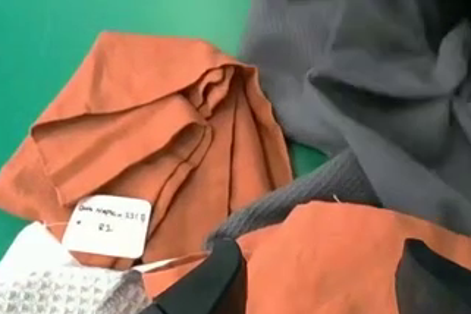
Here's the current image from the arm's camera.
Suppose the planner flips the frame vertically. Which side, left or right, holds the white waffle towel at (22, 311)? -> left
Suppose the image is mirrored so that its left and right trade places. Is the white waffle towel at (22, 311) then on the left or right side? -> right
